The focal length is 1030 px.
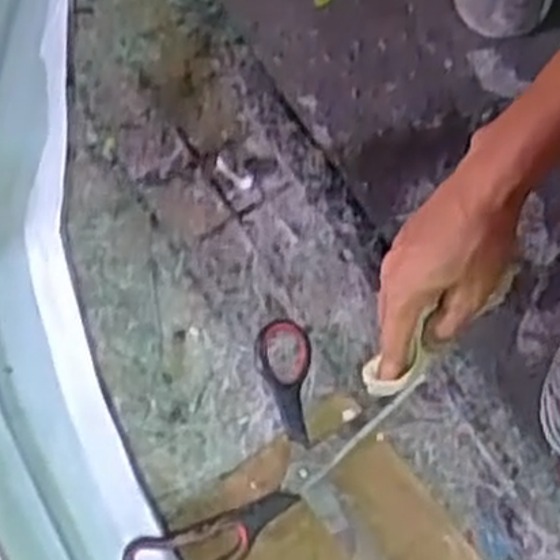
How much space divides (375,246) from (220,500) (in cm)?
21.6

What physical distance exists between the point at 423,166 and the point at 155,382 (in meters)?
0.984

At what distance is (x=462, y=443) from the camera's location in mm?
726

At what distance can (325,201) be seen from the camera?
77.7 centimetres

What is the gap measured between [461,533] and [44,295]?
13.29 inches

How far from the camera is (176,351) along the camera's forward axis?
0.752 meters

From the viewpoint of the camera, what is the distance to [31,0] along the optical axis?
800 millimetres

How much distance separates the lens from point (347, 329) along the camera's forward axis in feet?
2.454

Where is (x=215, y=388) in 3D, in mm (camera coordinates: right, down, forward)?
(-46, 77, 744)

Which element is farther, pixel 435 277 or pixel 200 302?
pixel 200 302

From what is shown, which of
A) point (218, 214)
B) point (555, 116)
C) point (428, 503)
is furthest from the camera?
point (218, 214)

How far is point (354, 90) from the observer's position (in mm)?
1715

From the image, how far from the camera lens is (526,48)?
1.706 meters

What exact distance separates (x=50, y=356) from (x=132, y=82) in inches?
8.83

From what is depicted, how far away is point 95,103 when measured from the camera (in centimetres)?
79.6

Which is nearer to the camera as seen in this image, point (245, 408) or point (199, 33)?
point (245, 408)

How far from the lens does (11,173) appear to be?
762 millimetres

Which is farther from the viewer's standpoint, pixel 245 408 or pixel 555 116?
pixel 245 408

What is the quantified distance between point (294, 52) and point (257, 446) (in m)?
1.103

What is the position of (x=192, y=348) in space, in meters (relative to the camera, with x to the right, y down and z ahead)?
(-0.063, 0.049, 0.752)

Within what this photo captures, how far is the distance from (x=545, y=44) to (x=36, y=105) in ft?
3.805

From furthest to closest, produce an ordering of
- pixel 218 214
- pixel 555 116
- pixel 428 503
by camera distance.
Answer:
1. pixel 218 214
2. pixel 428 503
3. pixel 555 116

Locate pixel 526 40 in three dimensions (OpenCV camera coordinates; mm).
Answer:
(413, -403, 1699)
